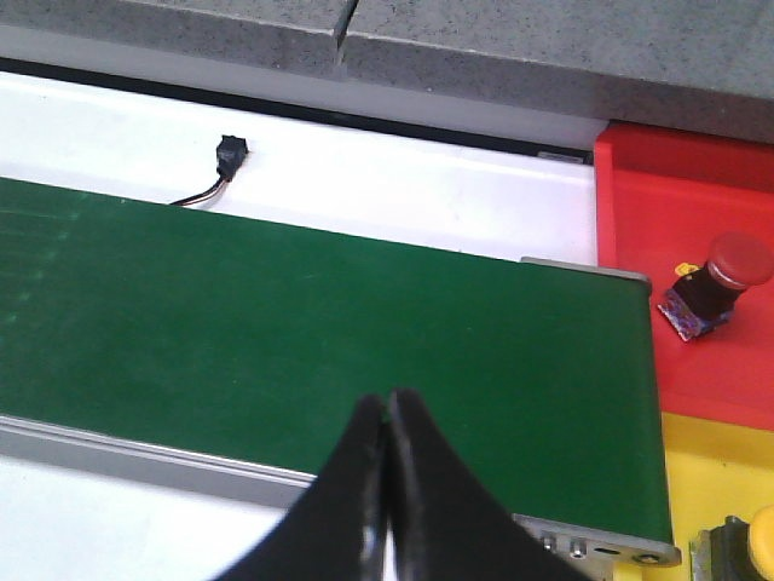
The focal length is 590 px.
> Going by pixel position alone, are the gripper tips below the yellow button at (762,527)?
no
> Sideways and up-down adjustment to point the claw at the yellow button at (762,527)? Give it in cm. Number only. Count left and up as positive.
(-16.9, -13.2)
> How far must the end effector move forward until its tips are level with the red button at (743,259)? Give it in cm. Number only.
24.6
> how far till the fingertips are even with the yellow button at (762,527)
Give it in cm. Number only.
11.9
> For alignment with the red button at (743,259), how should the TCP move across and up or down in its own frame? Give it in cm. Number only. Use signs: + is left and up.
(-21.2, -4.7)
